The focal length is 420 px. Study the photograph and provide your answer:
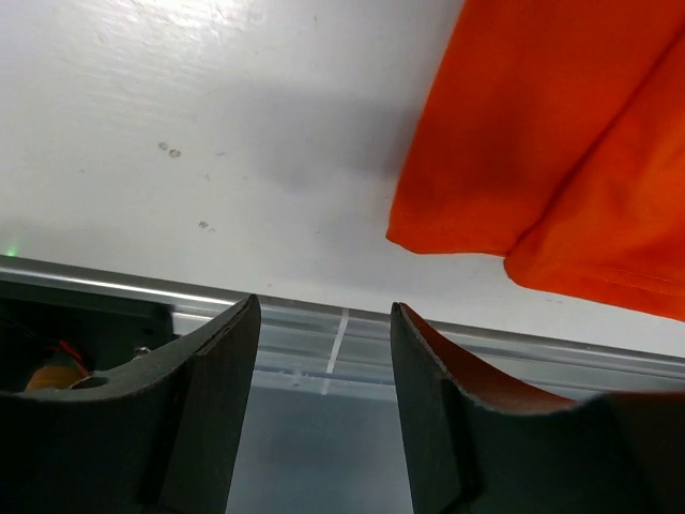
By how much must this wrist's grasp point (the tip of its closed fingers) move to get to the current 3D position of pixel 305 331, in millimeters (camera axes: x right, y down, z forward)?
(-16, 27, 112)

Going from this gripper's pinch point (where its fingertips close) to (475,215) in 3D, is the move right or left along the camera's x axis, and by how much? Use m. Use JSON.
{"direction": "right", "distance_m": 0.066}

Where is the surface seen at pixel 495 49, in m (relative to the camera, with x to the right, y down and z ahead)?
(0.053, -0.072, 0.142)

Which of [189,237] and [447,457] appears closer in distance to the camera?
[447,457]

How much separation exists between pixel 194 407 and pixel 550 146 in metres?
0.16

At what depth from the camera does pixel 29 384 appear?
0.802 feet

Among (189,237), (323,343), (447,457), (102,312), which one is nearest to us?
(447,457)

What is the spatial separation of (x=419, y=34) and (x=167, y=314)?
200 mm

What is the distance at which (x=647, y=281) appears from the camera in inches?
7.86

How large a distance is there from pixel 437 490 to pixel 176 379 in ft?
0.18

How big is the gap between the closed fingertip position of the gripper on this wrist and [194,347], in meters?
0.06

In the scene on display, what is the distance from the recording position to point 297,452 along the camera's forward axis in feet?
1.28

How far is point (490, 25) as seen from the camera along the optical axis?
0.14m

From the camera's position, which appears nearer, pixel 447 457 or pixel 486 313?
pixel 447 457

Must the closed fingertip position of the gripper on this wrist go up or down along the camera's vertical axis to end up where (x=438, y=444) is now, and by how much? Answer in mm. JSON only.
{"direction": "down", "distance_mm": 17}

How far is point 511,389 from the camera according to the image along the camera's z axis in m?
0.07

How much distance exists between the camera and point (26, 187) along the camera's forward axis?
0.19 meters

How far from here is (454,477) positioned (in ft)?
0.22

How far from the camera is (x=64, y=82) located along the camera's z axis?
0.15 meters

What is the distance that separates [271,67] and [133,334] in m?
0.18

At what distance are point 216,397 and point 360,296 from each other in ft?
0.48

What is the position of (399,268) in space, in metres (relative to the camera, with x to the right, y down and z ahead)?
(0.031, 0.005, 0.224)

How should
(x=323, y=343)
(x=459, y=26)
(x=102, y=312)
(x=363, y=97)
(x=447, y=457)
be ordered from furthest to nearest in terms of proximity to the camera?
(x=323, y=343) > (x=102, y=312) > (x=363, y=97) > (x=459, y=26) > (x=447, y=457)

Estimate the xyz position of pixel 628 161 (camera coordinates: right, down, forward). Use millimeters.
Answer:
(113, -39, 163)

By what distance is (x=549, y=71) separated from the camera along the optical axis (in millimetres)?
147

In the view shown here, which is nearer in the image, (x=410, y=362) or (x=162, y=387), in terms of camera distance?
(x=162, y=387)

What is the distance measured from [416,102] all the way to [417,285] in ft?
0.35
